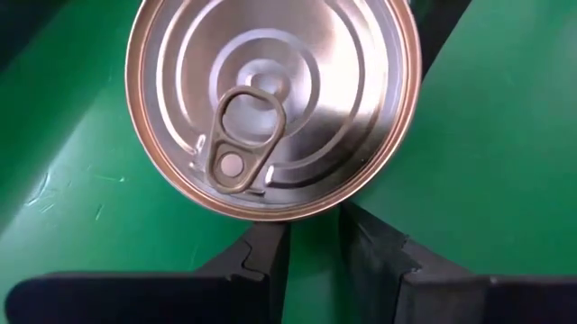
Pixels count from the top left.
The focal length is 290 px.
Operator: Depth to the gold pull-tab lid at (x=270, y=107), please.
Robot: approximately 10.4 cm
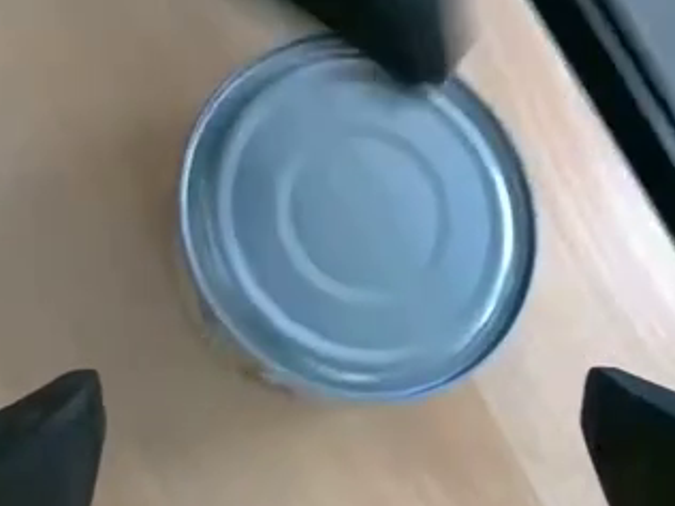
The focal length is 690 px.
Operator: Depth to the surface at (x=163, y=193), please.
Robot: approximately 17.8 cm
